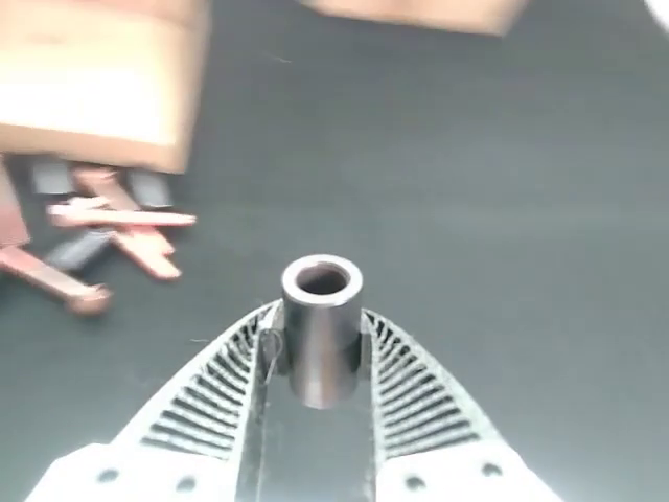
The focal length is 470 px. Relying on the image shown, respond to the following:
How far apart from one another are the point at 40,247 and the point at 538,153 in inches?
15.90

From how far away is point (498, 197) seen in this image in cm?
40.3

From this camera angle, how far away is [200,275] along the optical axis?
1.075ft

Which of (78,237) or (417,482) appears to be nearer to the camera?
(417,482)

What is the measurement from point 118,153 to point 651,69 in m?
0.529

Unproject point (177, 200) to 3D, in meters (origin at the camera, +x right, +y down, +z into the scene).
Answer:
(-0.110, -0.031, 0.344)

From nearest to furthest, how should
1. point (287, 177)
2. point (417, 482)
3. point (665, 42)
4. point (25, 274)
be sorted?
point (417, 482) → point (25, 274) → point (287, 177) → point (665, 42)

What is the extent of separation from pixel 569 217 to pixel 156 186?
13.18 inches

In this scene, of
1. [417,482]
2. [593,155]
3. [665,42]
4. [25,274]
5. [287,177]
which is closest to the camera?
[417,482]

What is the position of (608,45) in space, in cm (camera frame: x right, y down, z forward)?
(29.5, -20.9, 50.2)

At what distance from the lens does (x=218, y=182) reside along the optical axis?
356 mm

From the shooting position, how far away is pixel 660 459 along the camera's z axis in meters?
0.339

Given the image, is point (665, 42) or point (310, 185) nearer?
point (310, 185)

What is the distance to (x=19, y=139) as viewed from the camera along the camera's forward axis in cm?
31.6

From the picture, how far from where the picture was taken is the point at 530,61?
471 millimetres

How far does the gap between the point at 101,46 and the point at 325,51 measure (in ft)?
0.599

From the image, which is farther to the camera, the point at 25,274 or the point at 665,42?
the point at 665,42

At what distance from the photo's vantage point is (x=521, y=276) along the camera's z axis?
14.85 inches

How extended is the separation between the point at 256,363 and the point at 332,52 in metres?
0.376

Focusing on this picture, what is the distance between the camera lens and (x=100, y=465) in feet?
0.240

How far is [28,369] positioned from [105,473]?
26.3 centimetres

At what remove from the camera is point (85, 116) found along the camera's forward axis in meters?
0.345

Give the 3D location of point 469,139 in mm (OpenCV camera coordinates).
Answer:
(124, -92, 420)
